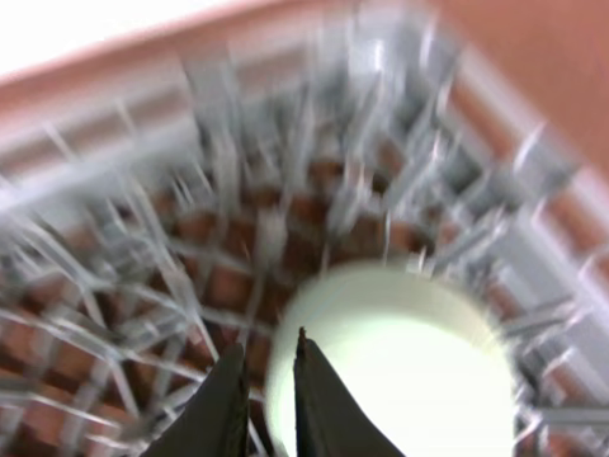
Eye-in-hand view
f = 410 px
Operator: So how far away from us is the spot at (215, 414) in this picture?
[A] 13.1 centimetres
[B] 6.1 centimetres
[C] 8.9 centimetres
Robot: B
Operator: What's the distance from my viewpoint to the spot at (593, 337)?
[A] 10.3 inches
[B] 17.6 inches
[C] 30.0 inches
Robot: A
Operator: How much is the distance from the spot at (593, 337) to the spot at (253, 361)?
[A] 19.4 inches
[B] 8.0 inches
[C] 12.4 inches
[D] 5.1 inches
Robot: B
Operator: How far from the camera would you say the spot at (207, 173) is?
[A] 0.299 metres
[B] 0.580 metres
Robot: A
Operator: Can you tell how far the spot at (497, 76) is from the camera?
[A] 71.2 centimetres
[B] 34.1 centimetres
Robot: B
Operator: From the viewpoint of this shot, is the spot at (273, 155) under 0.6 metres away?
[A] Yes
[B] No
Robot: A
